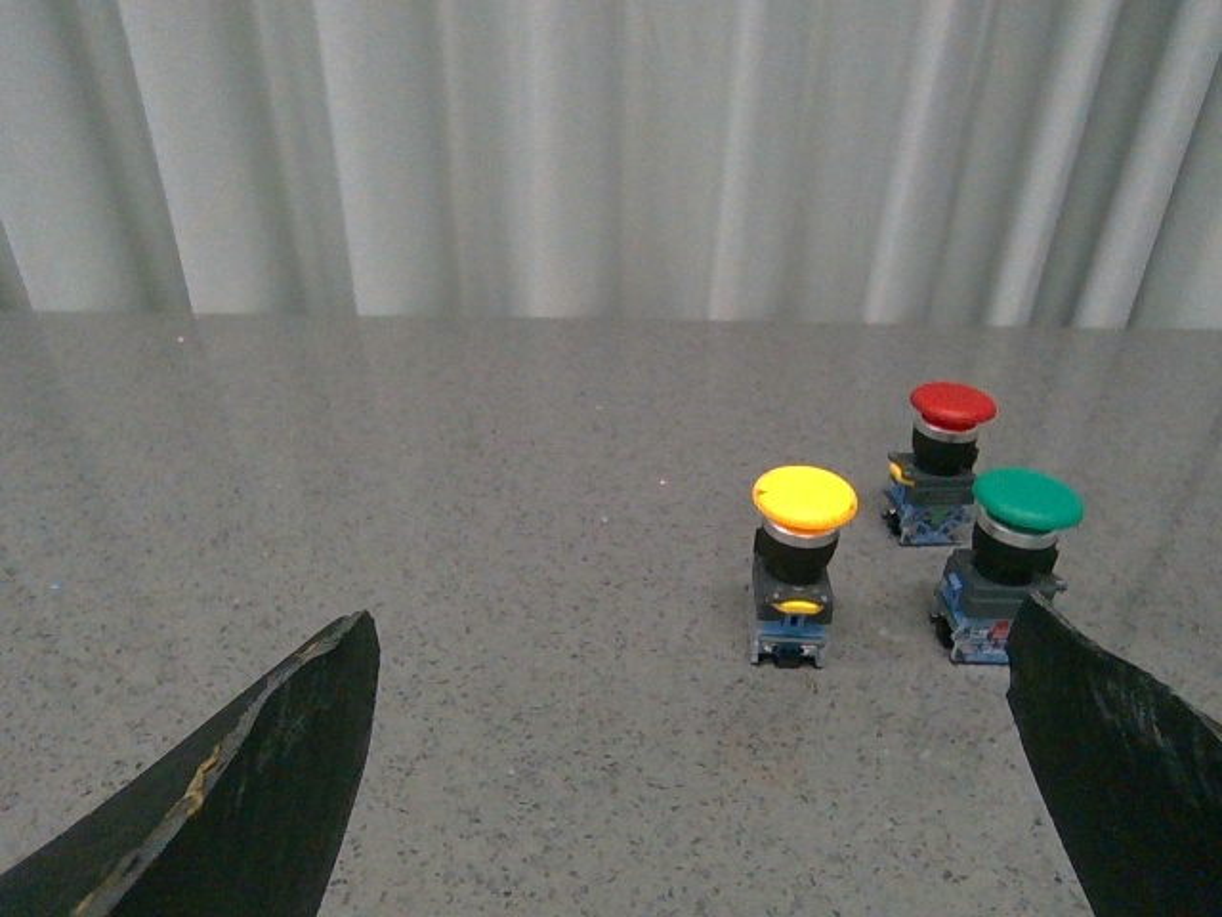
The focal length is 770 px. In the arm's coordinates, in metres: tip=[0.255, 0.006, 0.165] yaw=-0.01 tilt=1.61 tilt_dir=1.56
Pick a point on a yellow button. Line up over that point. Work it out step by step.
Yellow button: pixel (799, 497)
Where the gripper would land: below the picture
Gap right in the picture ~ 0.060 m
Gap up in the picture ~ 0.162 m
Picture right, in the arm's axes = (cos(yaw), sin(yaw)) = (cos(-0.01), sin(-0.01)) = (1.000, -0.010)
Picture up, in the arm's axes = (-sin(yaw), cos(yaw)) = (0.010, 1.000)
Move = gap right * picture right + gap up * picture up = 0.060 * (1.000, -0.010) + 0.162 * (0.010, 1.000) = (0.062, 0.161) m
New position = tip + move = (0.255, 0.006) + (0.062, 0.161) = (0.317, 0.167) m
Distance to move = sqrt(0.062**2 + 0.161**2) = 0.173 m
Lined up before the move (within 0.02 m)? 0.173 >= 0.02, so no
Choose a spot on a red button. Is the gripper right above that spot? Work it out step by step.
Red button: pixel (951, 405)
Where the gripper would land: below the picture
Gap right in the picture ~ 0.149 m
Gap up in the picture ~ 0.243 m
Picture right, in the arm's axes = (cos(yaw), sin(yaw)) = (cos(-0.01), sin(-0.01)) = (1.000, -0.010)
Picture up, in the arm's axes = (-sin(yaw), cos(yaw)) = (0.010, 1.000)
Move = gap right * picture right + gap up * picture up = 0.149 * (1.000, -0.010) + 0.243 * (0.010, 1.000) = (0.151, 0.242) m
New position = tip + move = (0.255, 0.006) + (0.151, 0.242) = (0.406, 0.248) m
Distance to move = sqrt(0.151**2 + 0.242**2) = 0.285 m
Lined up (within 0.02 m)? 0.285 >= 0.02, so no
